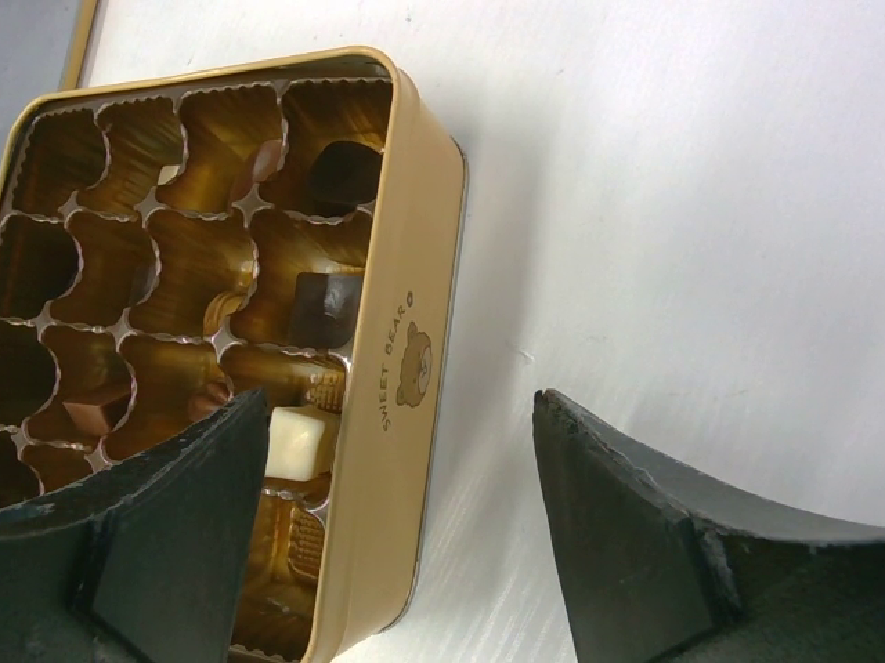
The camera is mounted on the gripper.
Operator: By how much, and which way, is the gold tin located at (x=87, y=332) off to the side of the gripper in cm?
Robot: left by 11.6
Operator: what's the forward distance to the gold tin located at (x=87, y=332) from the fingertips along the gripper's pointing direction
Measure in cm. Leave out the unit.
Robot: 5.8
